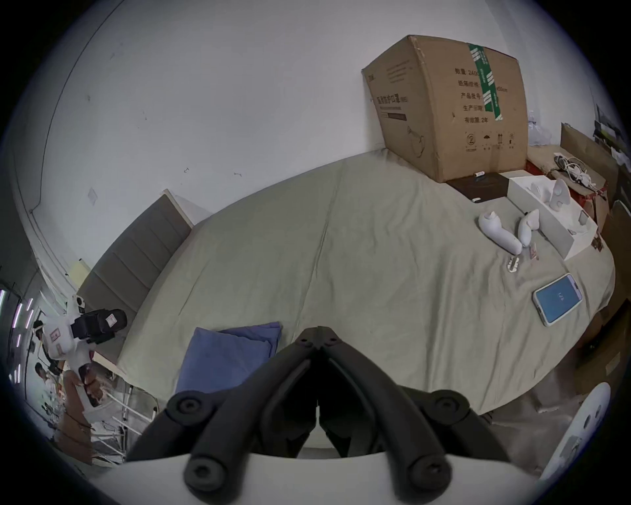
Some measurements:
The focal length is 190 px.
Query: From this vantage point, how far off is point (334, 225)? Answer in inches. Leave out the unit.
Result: 20.8
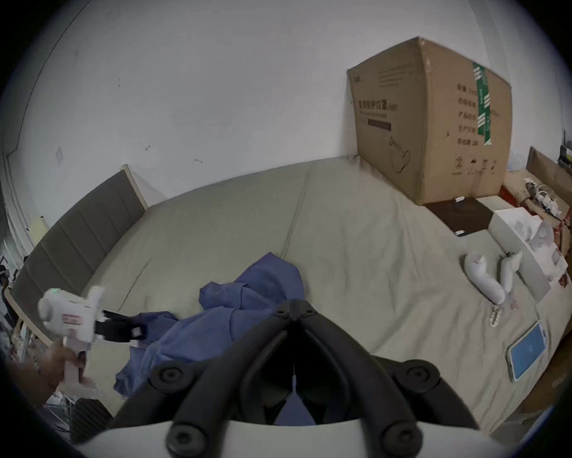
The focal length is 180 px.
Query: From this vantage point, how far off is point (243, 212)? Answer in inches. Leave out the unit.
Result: 24.1
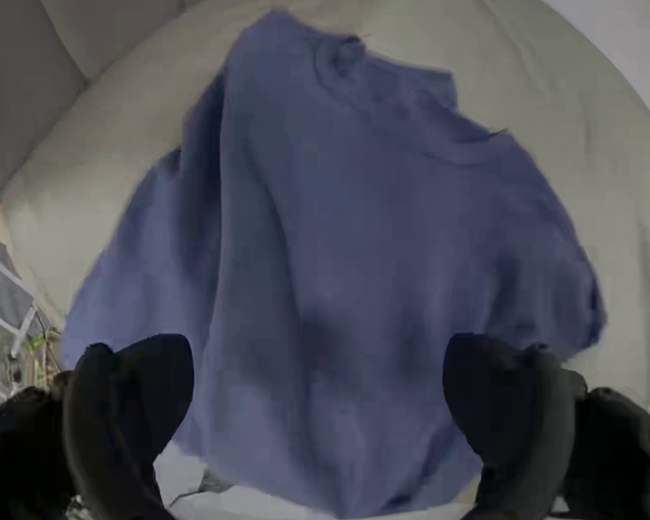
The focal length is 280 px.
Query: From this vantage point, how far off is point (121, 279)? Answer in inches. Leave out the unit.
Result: 6.1
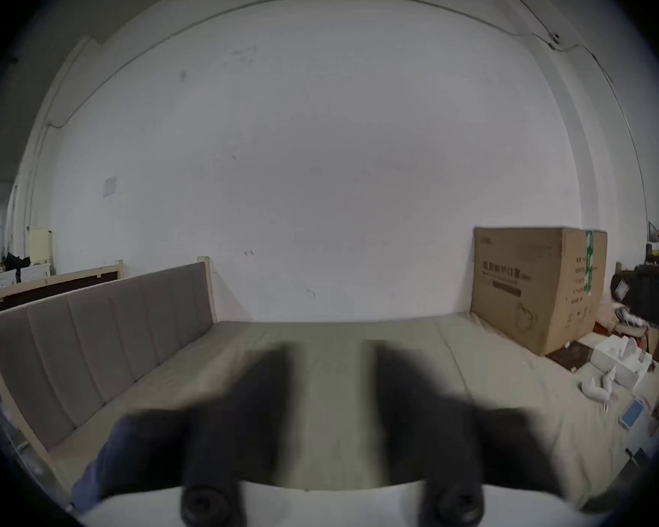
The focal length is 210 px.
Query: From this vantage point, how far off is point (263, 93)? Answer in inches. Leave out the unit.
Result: 37.7
